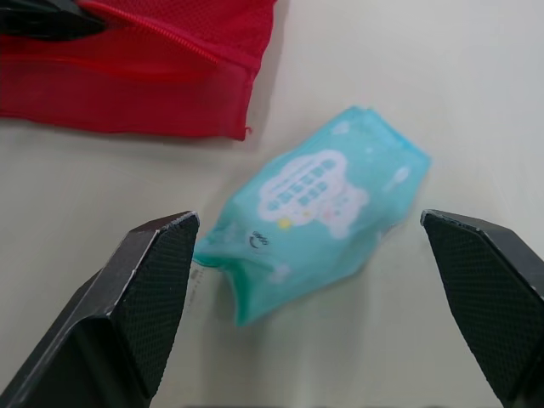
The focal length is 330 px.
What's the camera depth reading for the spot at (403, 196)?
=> About 13.4 cm
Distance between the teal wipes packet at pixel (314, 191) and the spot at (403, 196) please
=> About 3.9 cm
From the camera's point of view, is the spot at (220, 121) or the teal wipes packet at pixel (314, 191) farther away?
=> The spot at (220, 121)
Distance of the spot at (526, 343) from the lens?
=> About 6.0 cm
